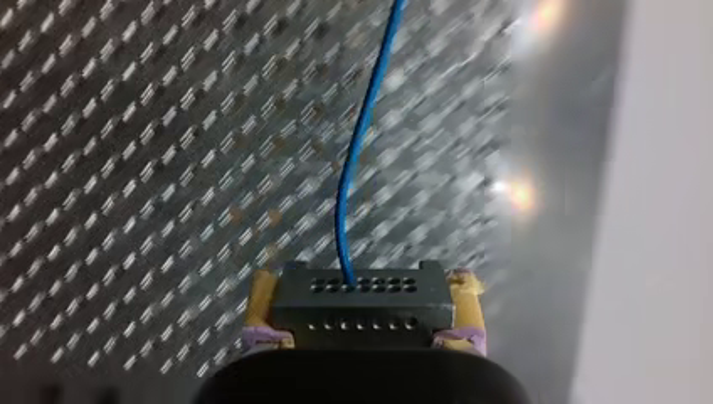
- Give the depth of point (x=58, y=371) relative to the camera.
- about 27.8 centimetres
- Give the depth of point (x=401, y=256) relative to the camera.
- about 26.7 centimetres
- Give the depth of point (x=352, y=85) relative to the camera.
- about 25.4 centimetres
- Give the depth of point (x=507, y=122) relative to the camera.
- about 25.7 centimetres
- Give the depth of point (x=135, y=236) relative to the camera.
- about 26.6 centimetres
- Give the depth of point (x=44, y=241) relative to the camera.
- about 26.6 centimetres
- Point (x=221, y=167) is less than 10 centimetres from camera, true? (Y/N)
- N
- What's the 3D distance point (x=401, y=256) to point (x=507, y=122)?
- about 8.7 centimetres
